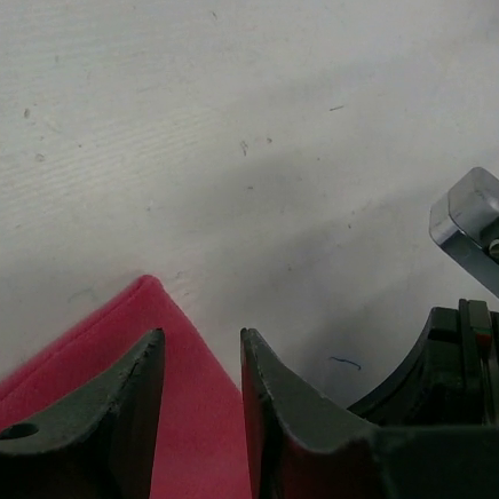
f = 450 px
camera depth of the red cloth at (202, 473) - 207 mm
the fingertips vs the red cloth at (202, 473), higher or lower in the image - higher
